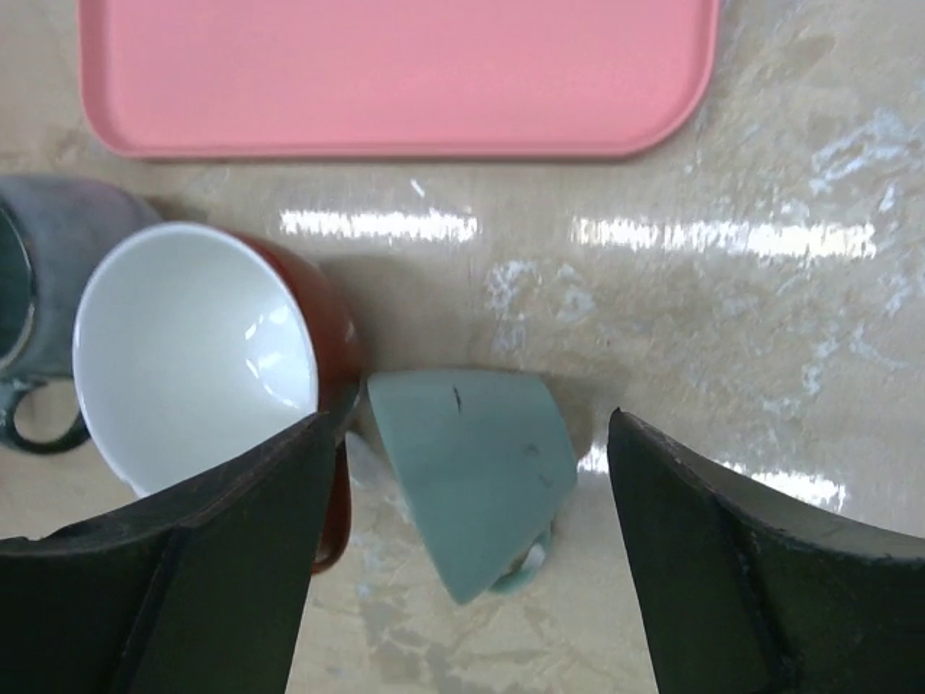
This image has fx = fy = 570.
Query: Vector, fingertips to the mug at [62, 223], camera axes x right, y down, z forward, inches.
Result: [-6.6, -2.8, 3.2]
